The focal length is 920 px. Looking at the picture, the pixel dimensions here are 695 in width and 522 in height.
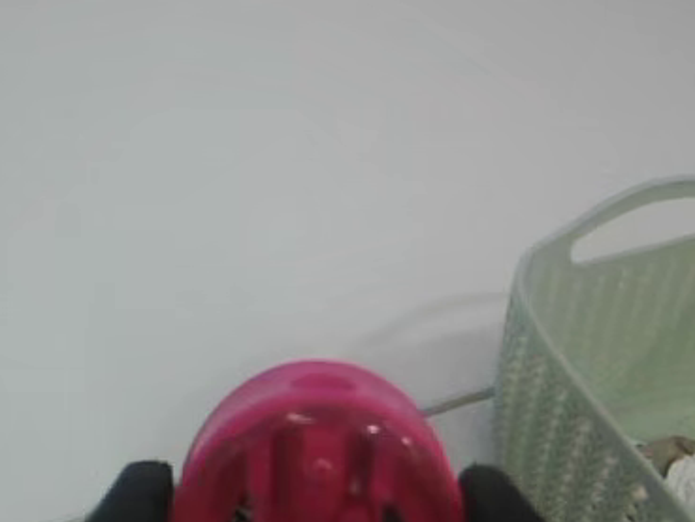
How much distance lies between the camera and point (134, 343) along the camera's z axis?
0.362 m

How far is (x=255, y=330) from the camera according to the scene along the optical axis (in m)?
0.377

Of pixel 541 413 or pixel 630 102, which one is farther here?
pixel 630 102

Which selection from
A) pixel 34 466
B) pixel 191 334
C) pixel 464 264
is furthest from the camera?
pixel 464 264

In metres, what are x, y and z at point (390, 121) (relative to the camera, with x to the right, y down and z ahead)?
(0.024, -0.078, 0.522)

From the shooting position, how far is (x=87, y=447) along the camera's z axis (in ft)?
1.049

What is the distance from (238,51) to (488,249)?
0.219 m

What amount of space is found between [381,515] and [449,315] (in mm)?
296

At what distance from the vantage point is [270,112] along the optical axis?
514mm

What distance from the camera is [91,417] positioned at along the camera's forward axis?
33.0 centimetres

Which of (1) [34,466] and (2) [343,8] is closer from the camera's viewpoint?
(1) [34,466]

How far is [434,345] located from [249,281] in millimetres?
84

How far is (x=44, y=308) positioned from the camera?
370 mm

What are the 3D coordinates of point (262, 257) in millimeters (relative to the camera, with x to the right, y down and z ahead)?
(-38, -2, 414)

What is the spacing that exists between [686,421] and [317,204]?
0.625 ft

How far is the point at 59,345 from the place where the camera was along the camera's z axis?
1.167ft

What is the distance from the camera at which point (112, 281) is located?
38.8 cm

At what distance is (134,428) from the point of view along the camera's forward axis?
32.9 centimetres

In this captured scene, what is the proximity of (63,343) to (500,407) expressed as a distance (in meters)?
0.172

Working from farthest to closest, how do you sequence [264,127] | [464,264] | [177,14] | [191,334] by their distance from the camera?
[177,14]
[264,127]
[464,264]
[191,334]

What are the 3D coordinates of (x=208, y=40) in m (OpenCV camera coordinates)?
(-0.086, -0.135, 0.571)

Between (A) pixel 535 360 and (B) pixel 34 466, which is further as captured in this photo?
(B) pixel 34 466
